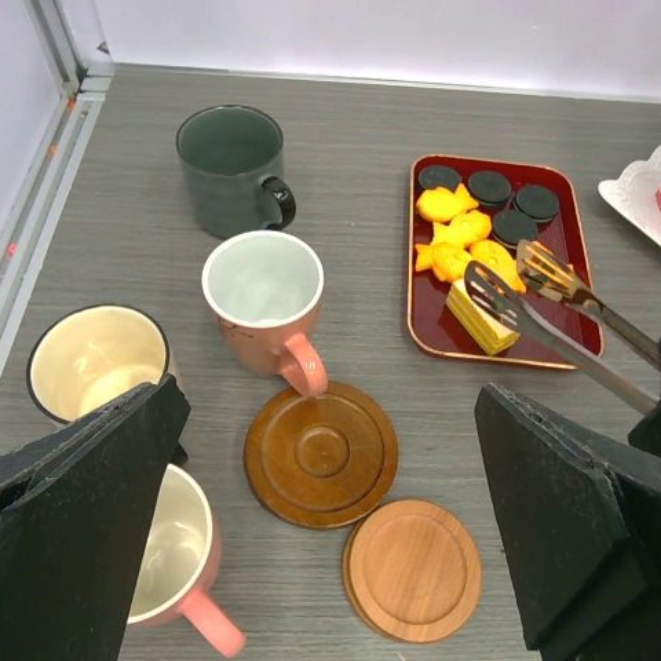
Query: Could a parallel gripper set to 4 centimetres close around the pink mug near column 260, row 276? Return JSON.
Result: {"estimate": false}
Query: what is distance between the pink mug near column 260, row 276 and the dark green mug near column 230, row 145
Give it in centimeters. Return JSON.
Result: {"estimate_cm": 16.0}
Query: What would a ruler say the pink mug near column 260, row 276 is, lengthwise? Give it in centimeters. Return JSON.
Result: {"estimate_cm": 10.9}
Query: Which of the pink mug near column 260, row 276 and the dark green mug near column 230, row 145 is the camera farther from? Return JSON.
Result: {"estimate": "dark green mug"}
